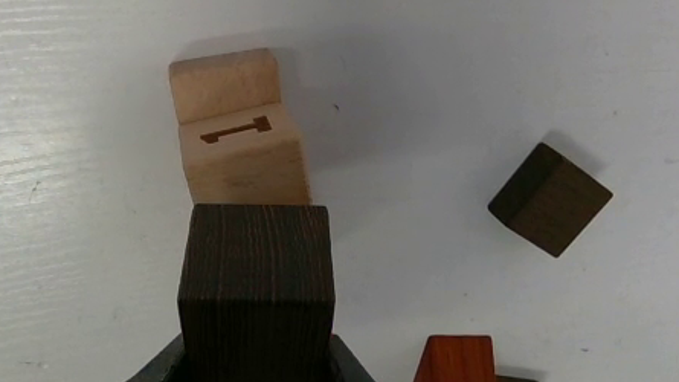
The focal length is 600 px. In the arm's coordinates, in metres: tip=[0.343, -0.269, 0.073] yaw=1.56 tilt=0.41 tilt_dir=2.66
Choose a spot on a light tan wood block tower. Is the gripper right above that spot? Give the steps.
Light tan wood block tower: at (240, 144)
Going straight down, the gripper lands at: (259, 340)
Error right in the picture ≈ 0.000 m
Error up in the picture ≈ 0.043 m
Picture right, in the arm's axes = (cos(yaw), sin(yaw)) = (cos(1.56), sin(1.56)) = (0.011, 1.000)
Picture up, in the arm's axes = (-sin(yaw), cos(yaw)) = (-1.000, 0.011)
Move = error right × picture right + error up × picture up = 0.000 × (0.011, 1.000) + 0.043 × (-1.000, 0.011) = (-0.043, 0.000) m
Goal = tip + move = (0.343, -0.269) + (-0.043, 0.000) = (0.300, -0.269) m
Length of the move = √((-0.043)² + 0.000²) = 0.043 m
Lined up (within 0.02 m)? 0.043 ≥ 0.02, so no
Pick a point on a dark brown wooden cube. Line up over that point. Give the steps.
Dark brown wooden cube: at (255, 304)
Going straight down, the gripper lands at: (259, 340)
Error right in the picture ≈ -0.003 m
Error up in the picture ≈ 0.027 m
Picture right, in the arm's axes = (cos(yaw), sin(yaw)) = (cos(1.56), sin(1.56)) = (0.011, 1.000)
Picture up, in the arm's axes = (-sin(yaw), cos(yaw)) = (-1.000, 0.011)
Move = error right × picture right + error up × picture up = -0.003 × (0.011, 1.000) + 0.027 × (-1.000, 0.011) = (-0.027, -0.003) m
Goal = tip + move = (0.343, -0.269) + (-0.027, -0.003) = (0.316, -0.272) m
Length of the move = √((-0.027)² + (-0.003)²) = 0.027 m
Lined up before moving (within 0.02 m)? 0.027 ≥ 0.02, so no
